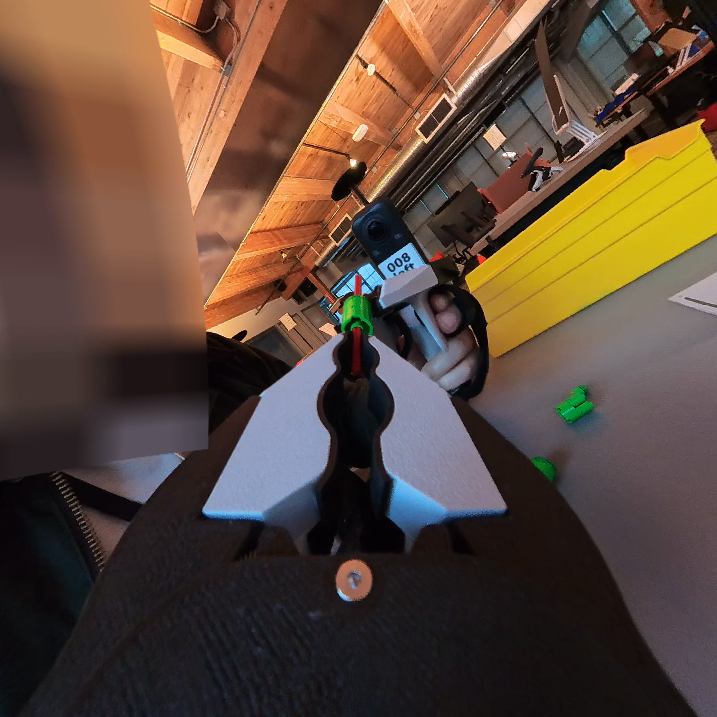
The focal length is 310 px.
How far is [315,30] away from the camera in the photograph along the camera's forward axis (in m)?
2.817

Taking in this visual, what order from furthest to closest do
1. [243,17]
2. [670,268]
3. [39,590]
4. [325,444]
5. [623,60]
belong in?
1. [623,60]
2. [243,17]
3. [670,268]
4. [39,590]
5. [325,444]

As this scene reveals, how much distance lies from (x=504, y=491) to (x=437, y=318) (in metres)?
0.167

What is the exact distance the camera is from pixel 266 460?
75 millimetres

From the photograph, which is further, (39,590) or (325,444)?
(39,590)

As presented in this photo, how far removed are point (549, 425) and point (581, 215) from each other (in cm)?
23.7

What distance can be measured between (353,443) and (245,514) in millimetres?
402

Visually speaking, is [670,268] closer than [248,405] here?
No

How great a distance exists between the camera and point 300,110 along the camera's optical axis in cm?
337.6

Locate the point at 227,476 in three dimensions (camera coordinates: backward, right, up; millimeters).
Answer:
(-71, -30, -27)

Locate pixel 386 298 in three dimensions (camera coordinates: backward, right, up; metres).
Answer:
(-0.166, 0.015, 0.031)

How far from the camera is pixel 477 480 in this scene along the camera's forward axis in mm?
70

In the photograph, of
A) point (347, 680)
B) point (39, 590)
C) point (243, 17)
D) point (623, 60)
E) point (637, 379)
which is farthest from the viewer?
point (623, 60)

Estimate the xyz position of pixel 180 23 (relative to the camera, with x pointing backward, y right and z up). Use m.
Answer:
(-2.419, -1.345, 2.526)

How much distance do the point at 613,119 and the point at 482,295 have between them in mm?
6093

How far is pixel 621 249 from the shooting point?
13.33 inches

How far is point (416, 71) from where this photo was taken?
15.766ft

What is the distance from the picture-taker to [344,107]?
4.295m

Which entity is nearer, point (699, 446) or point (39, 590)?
point (699, 446)

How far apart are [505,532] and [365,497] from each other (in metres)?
0.302

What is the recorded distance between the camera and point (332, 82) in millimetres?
3369

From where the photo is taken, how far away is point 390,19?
3745mm

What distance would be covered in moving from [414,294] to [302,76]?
3.994 metres
